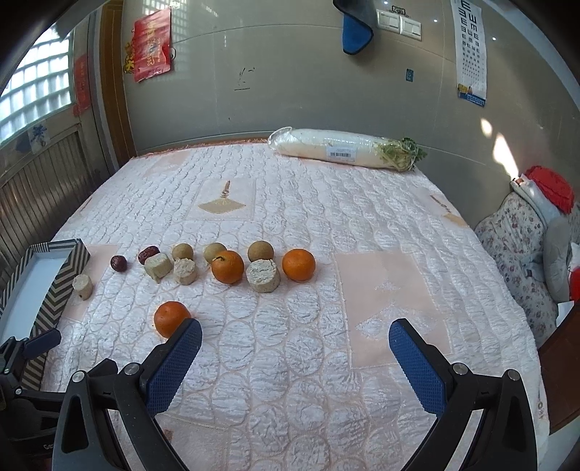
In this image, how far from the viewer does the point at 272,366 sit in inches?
6.35

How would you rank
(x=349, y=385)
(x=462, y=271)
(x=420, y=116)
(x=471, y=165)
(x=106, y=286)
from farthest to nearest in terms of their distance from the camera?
(x=471, y=165) > (x=420, y=116) > (x=462, y=271) > (x=106, y=286) > (x=349, y=385)

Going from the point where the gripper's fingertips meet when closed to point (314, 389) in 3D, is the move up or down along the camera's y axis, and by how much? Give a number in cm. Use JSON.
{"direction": "down", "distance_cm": 6.4}

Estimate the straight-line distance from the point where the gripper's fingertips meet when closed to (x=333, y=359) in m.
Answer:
0.067

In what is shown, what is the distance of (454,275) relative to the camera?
22.2cm

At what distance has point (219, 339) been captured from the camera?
176 mm

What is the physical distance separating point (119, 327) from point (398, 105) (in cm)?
91.5

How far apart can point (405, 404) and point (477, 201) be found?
3.894 feet

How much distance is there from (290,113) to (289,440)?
31.23 inches

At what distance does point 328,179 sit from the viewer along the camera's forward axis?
38.5 cm

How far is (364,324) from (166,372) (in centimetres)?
16.6

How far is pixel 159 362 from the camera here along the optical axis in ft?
0.220

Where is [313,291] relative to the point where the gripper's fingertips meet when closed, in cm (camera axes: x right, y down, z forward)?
(2.0, -0.4, 8.5)

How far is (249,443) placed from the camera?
11.6cm

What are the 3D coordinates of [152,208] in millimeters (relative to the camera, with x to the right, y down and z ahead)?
(-238, -84, 324)

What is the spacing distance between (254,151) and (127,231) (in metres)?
0.345

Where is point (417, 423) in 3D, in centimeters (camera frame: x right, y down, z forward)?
(9.7, 12.9, 11.6)

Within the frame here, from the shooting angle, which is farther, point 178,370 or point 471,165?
point 471,165

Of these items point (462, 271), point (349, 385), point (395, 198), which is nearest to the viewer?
point (349, 385)

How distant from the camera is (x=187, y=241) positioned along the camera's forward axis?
0.867 feet

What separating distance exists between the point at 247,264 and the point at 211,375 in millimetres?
123

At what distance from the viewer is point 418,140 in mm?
665

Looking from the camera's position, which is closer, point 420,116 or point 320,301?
point 320,301

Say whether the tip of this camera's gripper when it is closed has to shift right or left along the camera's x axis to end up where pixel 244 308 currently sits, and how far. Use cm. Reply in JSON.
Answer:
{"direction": "left", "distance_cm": 4.4}

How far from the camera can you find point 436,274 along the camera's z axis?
0.225m

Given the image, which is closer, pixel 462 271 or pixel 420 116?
pixel 462 271

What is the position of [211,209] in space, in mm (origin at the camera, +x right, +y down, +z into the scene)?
(-119, -71, 314)
